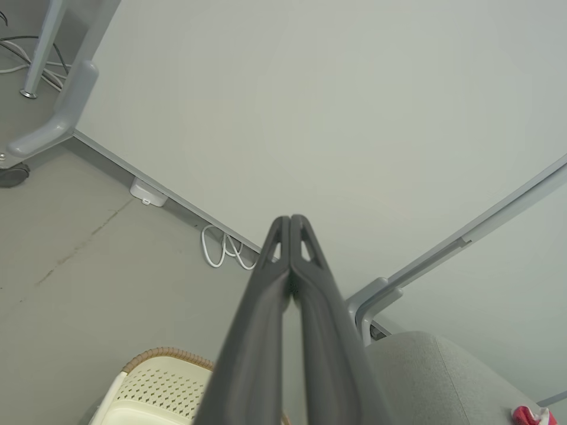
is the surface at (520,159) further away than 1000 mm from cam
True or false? False.
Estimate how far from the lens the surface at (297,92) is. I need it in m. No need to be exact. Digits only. 0.62
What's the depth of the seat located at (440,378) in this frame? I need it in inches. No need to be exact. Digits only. 22
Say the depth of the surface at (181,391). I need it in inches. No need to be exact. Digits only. 19
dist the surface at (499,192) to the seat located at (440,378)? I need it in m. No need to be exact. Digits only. 0.50
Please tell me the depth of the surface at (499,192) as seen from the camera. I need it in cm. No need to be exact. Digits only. 73
